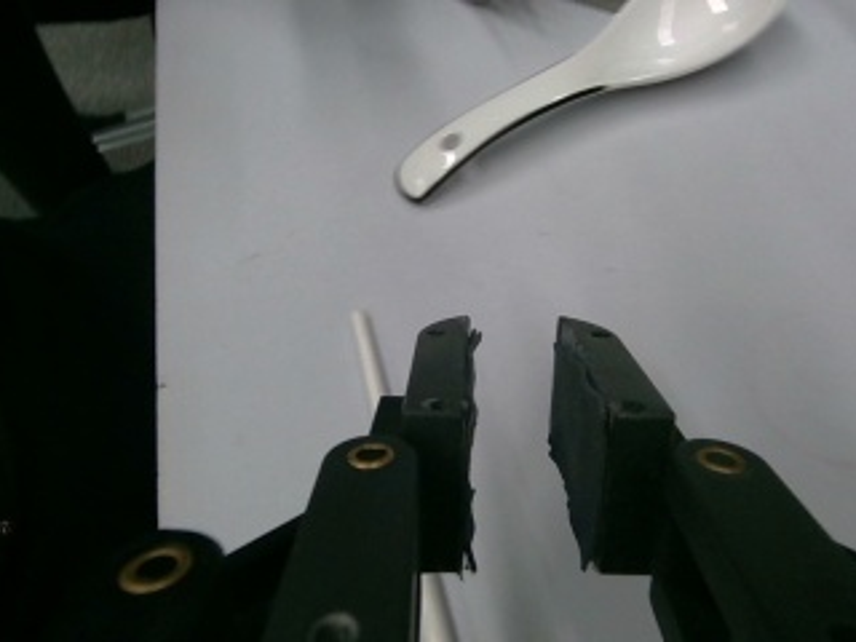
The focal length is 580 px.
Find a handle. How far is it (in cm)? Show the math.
Location: (560, 86)
Edge pixels: (399, 183), (584, 70)
Span in the image = sqrt((584 - 399)**2 + (183 - 70)**2) = 217 px
Physical span ~ 6.8 cm
Distance = focal length * physical span / span in the image = 580 * 6.8 / 217 = 18.2 cm
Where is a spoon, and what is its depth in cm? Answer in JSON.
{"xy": [664, 38], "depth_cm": 18.6}
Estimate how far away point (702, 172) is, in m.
0.170
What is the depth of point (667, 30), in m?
0.187
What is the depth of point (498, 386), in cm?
14.8
